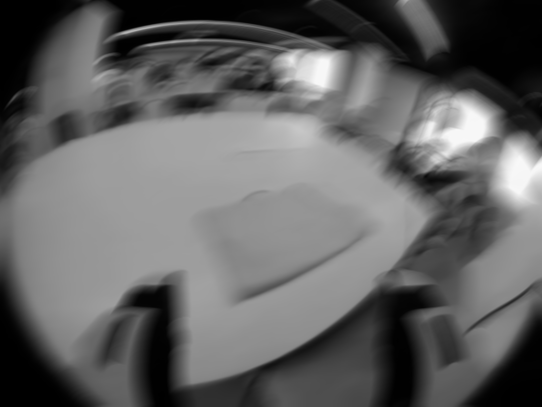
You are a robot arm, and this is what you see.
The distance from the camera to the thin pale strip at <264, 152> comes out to twenty-six inches.
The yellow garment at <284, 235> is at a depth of fourteen inches.
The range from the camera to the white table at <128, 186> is fifteen inches.
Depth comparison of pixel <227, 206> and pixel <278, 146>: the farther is pixel <278, 146>.
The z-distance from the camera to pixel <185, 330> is seven inches.
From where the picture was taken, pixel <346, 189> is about twenty-two inches away.
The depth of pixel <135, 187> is fifteen inches.
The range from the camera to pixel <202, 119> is thirty-five inches.
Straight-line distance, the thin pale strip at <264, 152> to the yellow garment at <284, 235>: sixteen inches.
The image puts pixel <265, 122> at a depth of forty inches.
